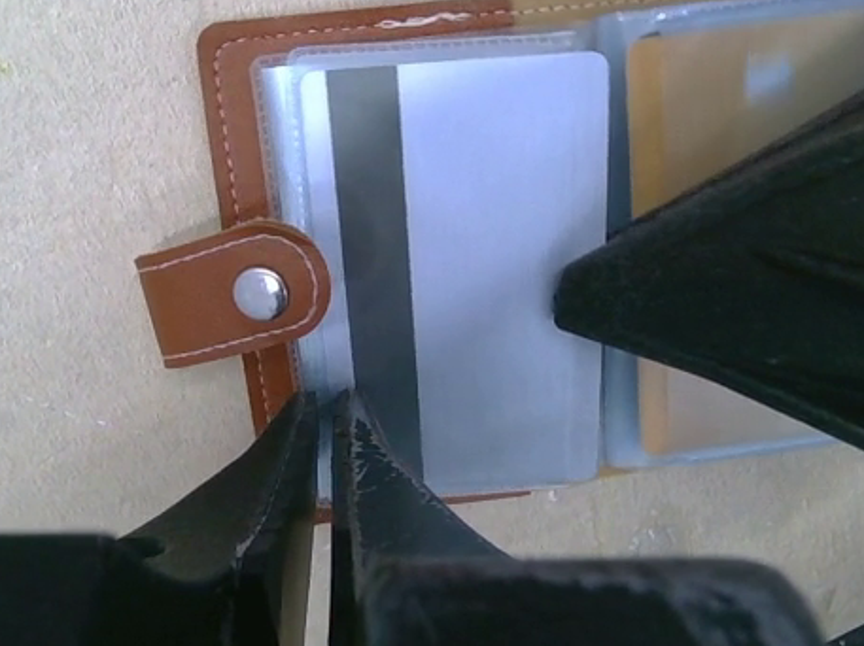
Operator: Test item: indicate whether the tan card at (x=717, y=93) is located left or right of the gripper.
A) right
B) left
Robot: A
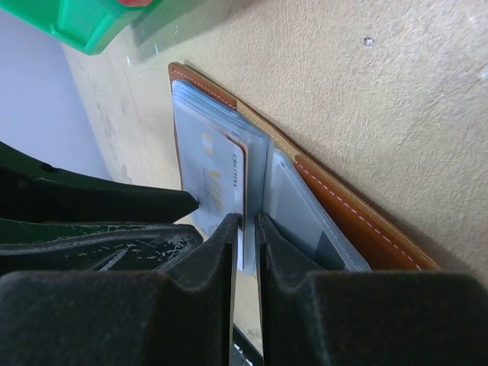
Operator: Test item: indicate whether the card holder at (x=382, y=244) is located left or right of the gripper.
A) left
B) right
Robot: B
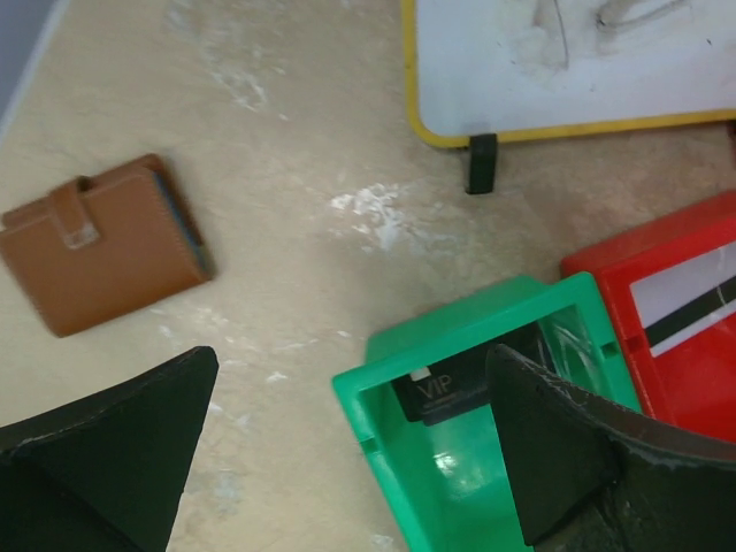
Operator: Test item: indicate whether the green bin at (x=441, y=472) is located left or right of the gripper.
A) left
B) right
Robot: B
